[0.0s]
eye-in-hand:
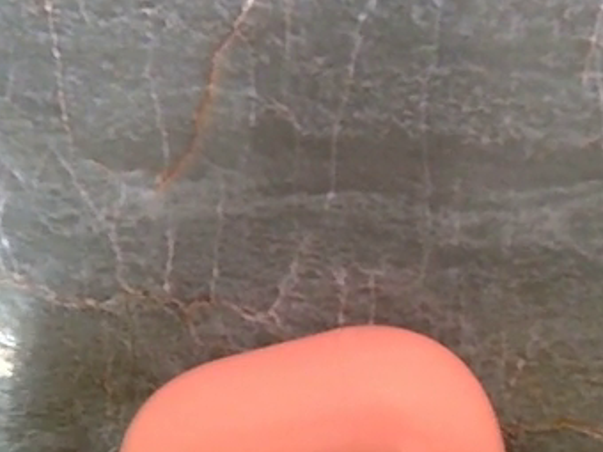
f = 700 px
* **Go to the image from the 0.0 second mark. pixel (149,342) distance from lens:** 8.9 centimeters.
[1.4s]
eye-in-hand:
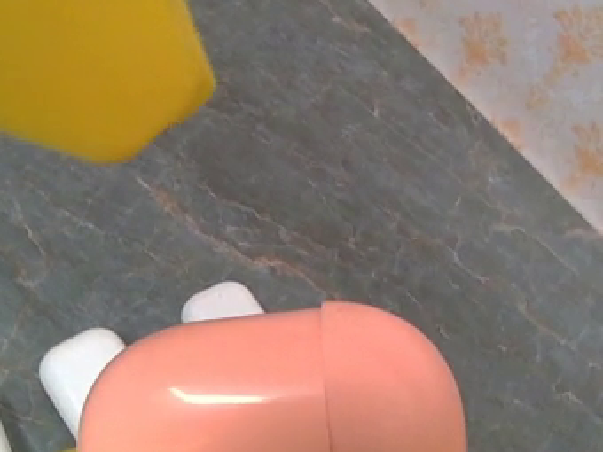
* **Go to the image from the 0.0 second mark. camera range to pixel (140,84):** 8.2 centimeters.
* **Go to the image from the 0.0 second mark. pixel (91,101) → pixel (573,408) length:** 7.1 centimeters.
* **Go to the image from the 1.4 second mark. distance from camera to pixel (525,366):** 45.8 centimeters.
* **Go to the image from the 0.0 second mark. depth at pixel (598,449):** 8.9 centimeters.
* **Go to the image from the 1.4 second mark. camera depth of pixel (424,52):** 65.0 centimeters.
